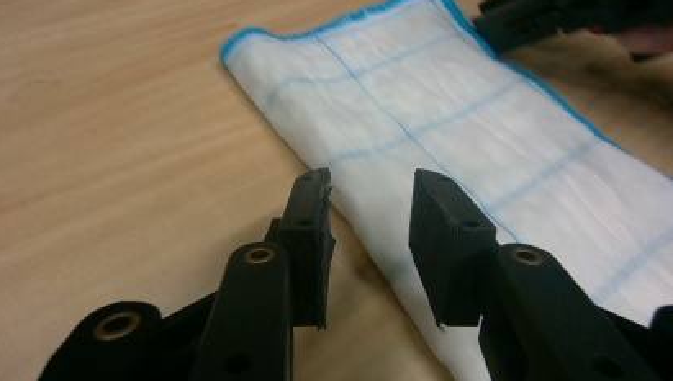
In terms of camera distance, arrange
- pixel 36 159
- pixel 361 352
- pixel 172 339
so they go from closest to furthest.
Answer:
1. pixel 172 339
2. pixel 361 352
3. pixel 36 159

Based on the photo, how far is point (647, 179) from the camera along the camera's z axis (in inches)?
6.39

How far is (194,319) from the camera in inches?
2.63

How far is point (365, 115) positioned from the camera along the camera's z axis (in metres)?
0.17

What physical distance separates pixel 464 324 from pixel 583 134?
0.15 meters

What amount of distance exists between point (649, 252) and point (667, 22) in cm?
9.8

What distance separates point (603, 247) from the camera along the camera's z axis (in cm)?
14.5

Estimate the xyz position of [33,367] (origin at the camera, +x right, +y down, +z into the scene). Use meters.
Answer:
(-0.089, 0.052, 0.105)

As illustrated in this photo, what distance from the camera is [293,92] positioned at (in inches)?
6.46

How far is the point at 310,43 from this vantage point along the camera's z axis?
7.61 inches

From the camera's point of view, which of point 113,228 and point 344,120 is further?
point 344,120

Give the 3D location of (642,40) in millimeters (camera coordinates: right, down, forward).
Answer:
(138, -68, 158)

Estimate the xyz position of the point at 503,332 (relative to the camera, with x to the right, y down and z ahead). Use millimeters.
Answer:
(31, 26, 65)

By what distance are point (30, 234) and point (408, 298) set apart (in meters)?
0.14

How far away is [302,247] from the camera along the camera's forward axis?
0.07 metres

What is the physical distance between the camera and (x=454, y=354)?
11.0 cm

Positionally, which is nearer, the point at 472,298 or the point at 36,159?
the point at 472,298

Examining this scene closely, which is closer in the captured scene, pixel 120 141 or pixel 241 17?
pixel 120 141

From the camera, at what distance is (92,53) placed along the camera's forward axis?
0.18m

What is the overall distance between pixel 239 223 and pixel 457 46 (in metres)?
0.16

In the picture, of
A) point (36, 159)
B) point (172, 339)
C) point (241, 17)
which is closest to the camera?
point (172, 339)

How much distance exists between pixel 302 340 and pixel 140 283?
5.8cm

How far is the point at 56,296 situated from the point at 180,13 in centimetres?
16.3
